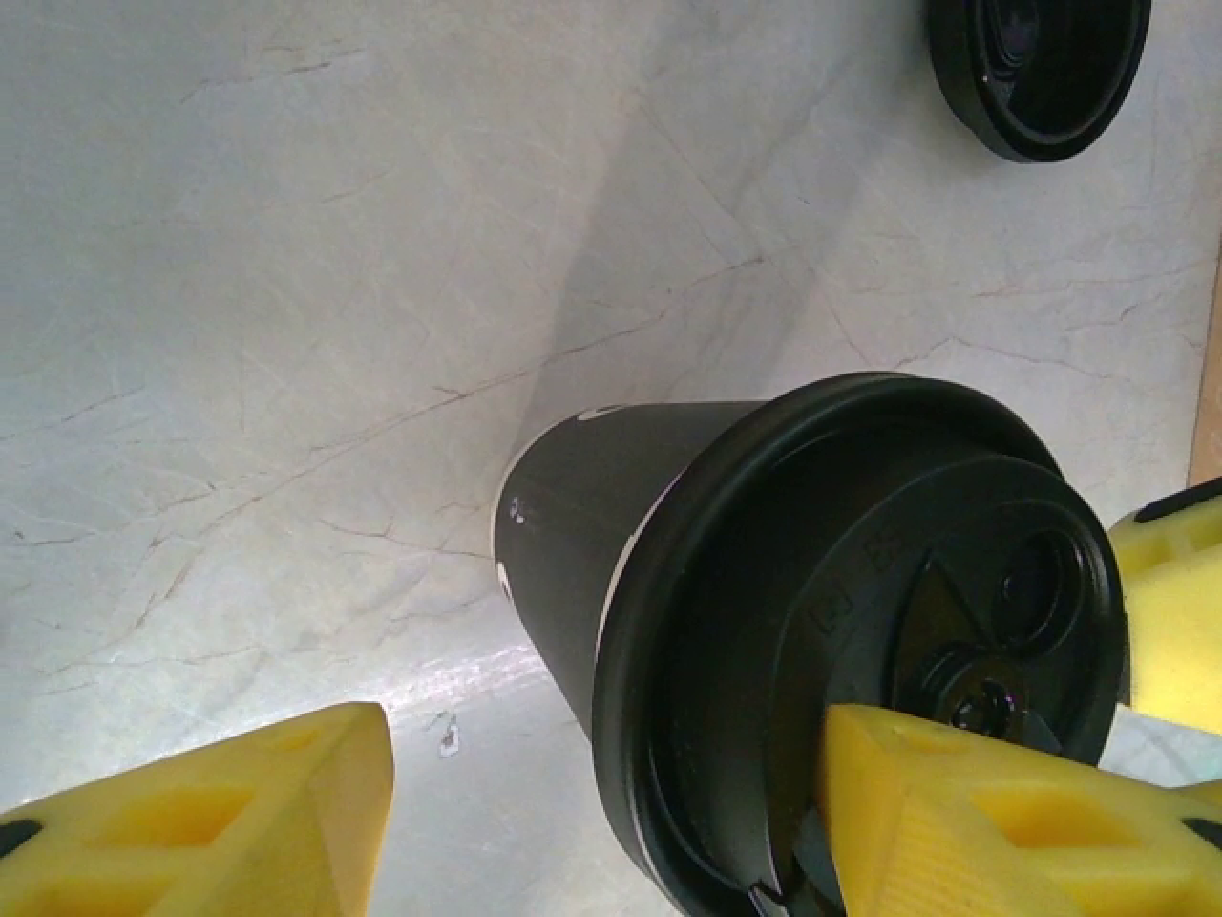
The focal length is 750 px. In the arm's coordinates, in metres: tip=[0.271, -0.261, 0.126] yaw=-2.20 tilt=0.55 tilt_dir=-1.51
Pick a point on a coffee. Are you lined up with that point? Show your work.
Coffee: pixel (764, 574)
Where the gripper would land: (578, 716)
Error right in the image ≈ 0.020 m
Error up in the image ≈ 0.021 m
Image right, in the arm's axes = (cos(yaw), sin(yaw)) = (cos(-2.20), sin(-2.20)) = (-0.589, -0.808)
Image up, in the arm's axes = (-sin(yaw), cos(yaw)) = (0.808, -0.589)
Move = error right × image right + error up × image up = 0.020 × (-0.589, -0.808) + 0.021 × (0.808, -0.589) = (0.005, -0.029) m
Target = tip + move = (0.271, -0.261) + (0.005, -0.029) = (0.276, -0.290) m
Length of the move = √(0.005² + (-0.029)²) = 0.029 m
Lined up (within 0.02 m)? 0.029 ≥ 0.02, so no
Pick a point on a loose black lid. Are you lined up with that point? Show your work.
Loose black lid: pixel (1041, 67)
Where the gripper would land: (578, 716)
Error right in the image ≈ 0.202 m
Error up in the image ≈ 0.144 m
Image right, in the arm's axes = (cos(yaw), sin(yaw)) = (cos(-2.20), sin(-2.20)) = (-0.589, -0.808)
Image up, in the arm's axes = (-sin(yaw), cos(yaw)) = (0.808, -0.589)
Move = error right × image right + error up × image up = 0.202 × (-0.589, -0.808) + 0.144 × (0.808, -0.589) = (-0.003, -0.248) m
Target = tip + move = (0.271, -0.261) + (-0.003, -0.248) = (0.268, -0.509) m
Length of the move = √((-0.003)² + (-0.248)²) = 0.248 m
Lined up (within 0.02 m)? 0.248 ≥ 0.02, so no
